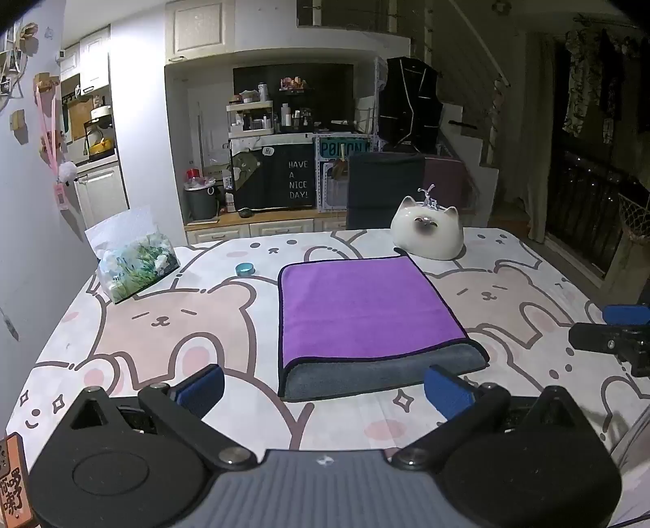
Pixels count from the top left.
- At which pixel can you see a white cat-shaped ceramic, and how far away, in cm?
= 427,236, 63.5 cm
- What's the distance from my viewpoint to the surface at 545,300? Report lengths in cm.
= 53.2
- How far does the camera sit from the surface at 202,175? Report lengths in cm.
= 226.8
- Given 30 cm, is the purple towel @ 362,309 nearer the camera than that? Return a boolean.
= False
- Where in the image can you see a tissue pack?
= 130,264
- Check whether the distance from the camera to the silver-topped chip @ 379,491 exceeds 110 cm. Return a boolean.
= Not in view.
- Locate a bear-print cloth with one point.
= 171,325
